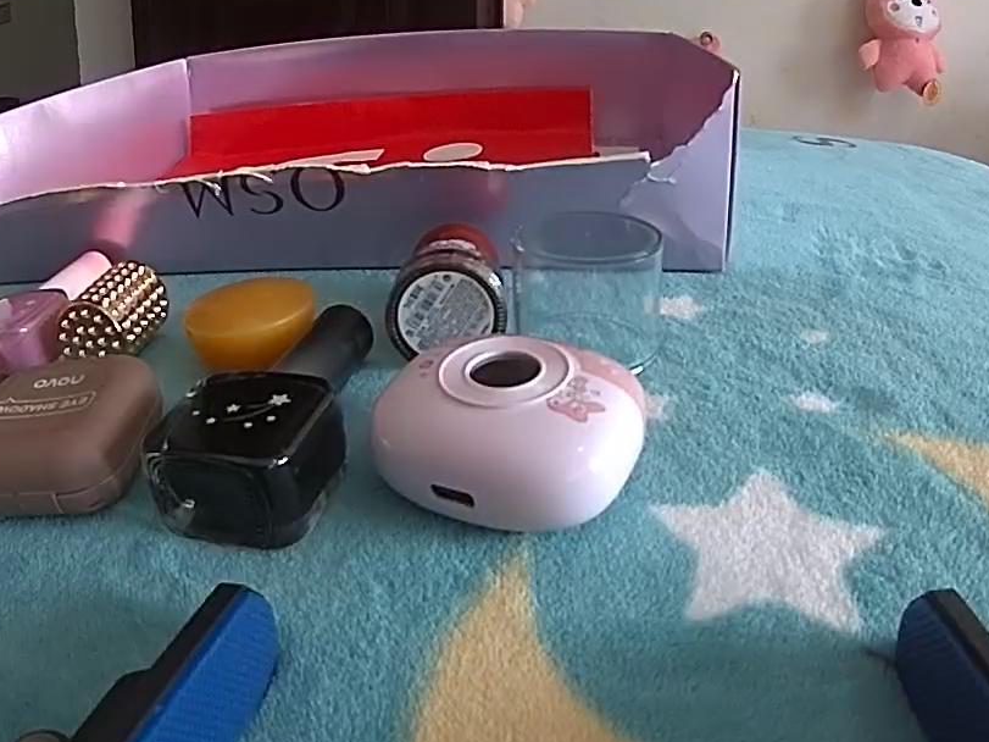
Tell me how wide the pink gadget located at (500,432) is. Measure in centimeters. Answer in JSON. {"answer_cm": 5.0}
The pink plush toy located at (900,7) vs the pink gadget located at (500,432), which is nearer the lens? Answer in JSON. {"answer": "pink gadget"}
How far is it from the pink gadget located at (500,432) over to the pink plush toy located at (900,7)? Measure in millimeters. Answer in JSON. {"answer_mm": 1338}
